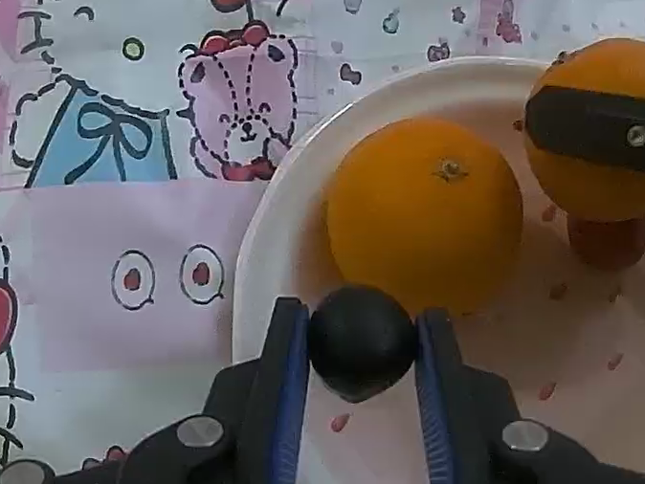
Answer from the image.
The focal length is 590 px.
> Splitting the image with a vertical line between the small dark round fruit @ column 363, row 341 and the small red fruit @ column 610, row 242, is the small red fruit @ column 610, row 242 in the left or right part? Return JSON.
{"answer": "right"}
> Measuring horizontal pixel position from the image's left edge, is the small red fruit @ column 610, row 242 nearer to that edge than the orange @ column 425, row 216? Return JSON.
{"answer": "no"}
